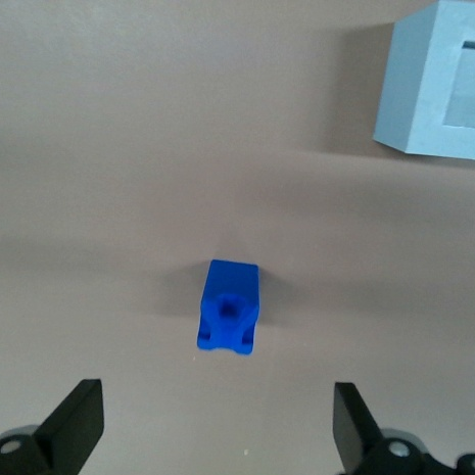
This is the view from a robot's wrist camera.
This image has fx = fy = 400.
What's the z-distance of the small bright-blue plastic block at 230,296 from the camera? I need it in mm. The depth of the small bright-blue plastic block at 230,296 is 317 millimetres.
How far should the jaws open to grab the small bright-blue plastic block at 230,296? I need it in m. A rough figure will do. From the image, the width of the small bright-blue plastic block at 230,296 is estimated at 0.04 metres.
